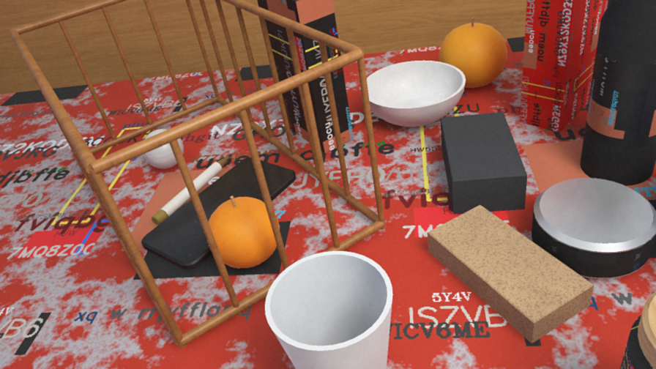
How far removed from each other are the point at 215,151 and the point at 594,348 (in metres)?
0.44

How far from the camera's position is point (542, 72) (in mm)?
528

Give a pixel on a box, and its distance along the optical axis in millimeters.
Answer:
[482,163], 466 millimeters

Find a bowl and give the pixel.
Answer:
(415,91)

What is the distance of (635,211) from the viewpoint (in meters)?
0.40

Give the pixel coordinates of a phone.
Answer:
(184, 225)

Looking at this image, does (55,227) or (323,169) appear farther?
(55,227)

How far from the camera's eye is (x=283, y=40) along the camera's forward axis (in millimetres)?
548

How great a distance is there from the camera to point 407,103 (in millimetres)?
641

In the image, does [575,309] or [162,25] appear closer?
[575,309]

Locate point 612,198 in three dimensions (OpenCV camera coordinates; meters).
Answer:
(0.217, 0.011, 0.410)

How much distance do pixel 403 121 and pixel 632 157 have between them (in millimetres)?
219

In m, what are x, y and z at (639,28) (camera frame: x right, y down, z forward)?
(0.228, -0.114, 0.393)

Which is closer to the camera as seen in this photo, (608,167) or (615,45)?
(615,45)

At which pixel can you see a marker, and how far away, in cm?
(184, 192), 55.1 cm

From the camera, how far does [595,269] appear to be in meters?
0.39

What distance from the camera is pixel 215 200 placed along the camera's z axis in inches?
21.12

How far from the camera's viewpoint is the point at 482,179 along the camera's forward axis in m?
0.45

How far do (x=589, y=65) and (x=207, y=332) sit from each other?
17.81 inches

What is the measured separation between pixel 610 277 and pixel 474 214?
107mm

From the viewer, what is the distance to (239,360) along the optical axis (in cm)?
38.7
